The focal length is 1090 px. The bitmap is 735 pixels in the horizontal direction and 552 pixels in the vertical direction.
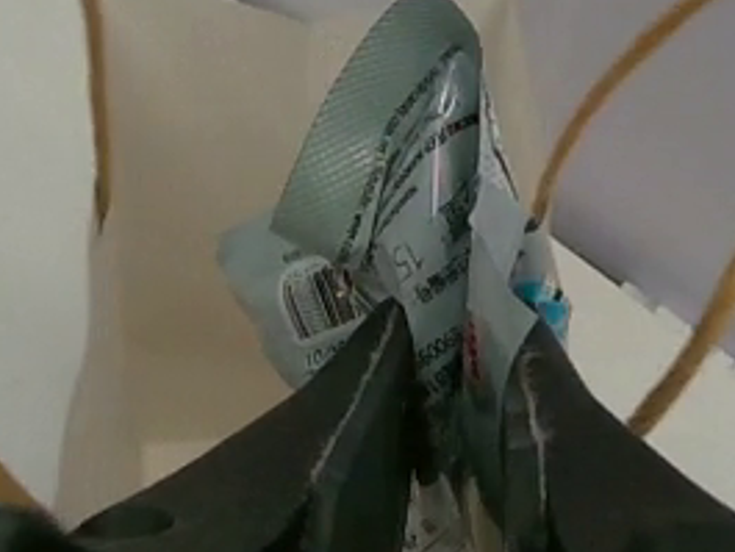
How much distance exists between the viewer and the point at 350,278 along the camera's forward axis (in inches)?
5.82

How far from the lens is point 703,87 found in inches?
18.10

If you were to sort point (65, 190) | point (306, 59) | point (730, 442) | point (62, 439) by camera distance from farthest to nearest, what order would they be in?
point (65, 190)
point (730, 442)
point (62, 439)
point (306, 59)

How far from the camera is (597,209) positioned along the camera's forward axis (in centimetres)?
55.7

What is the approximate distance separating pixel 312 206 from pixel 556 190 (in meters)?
0.439

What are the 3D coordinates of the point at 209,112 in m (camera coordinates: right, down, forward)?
(-0.041, -0.043, 0.289)

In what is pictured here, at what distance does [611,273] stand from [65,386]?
278 millimetres

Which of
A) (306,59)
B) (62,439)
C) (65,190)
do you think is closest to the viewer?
(306,59)

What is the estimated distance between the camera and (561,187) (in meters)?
0.566

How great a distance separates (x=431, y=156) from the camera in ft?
0.438

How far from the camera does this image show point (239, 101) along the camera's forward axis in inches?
11.45

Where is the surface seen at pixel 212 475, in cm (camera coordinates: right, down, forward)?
(-1.2, 1.6, 9.0)

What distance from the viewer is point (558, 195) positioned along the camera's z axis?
57.2 cm

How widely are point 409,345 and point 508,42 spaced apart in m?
0.173

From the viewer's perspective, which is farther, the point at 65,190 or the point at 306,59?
the point at 65,190

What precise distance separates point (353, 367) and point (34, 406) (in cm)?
40.5

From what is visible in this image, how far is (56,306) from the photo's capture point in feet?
1.720

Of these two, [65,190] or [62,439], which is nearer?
[62,439]

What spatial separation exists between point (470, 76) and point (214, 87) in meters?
0.166

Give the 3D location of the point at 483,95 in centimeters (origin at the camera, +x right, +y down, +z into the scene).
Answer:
(1.4, -2.2, 13.1)

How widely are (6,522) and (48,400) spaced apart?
1.565 feet

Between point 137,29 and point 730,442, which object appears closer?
point 137,29

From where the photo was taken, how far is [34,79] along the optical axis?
0.604 m
